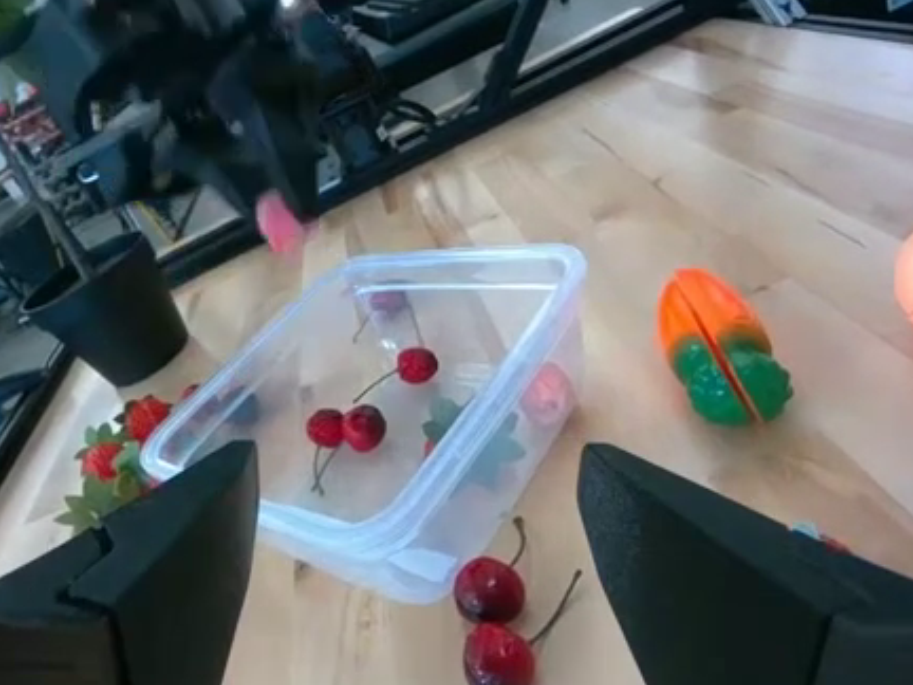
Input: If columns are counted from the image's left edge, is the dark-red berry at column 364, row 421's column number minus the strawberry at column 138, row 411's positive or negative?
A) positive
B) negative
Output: A) positive
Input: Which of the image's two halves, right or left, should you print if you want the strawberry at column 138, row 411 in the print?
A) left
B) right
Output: A) left
